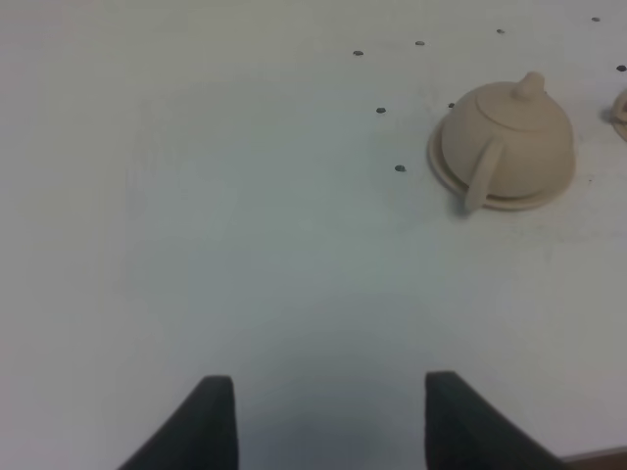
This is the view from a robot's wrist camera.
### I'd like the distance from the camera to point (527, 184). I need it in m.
roughly 0.366 m

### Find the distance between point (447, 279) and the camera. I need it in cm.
roughly 35.2 cm

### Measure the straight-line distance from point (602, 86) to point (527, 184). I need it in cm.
roughly 16.0 cm

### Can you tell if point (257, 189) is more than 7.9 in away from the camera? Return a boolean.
true

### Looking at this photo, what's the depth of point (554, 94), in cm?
roughly 45.9 cm

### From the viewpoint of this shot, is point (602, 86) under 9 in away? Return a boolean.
false

